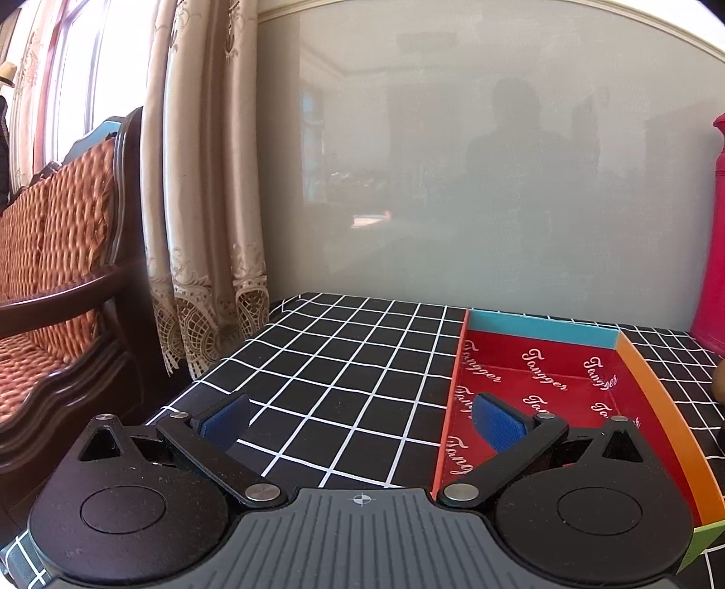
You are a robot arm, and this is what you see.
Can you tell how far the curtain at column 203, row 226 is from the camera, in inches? 19.1 in
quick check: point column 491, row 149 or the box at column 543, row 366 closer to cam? The box at column 543, row 366
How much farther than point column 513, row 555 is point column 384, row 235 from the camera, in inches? 19.1 in
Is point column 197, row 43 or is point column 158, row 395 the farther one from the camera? Point column 158, row 395
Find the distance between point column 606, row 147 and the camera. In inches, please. 14.3 in
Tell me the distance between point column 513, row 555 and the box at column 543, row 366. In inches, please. 11.9 in
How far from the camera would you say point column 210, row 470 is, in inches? 2.6 in
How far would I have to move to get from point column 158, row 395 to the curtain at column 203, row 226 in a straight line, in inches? 14.1 in
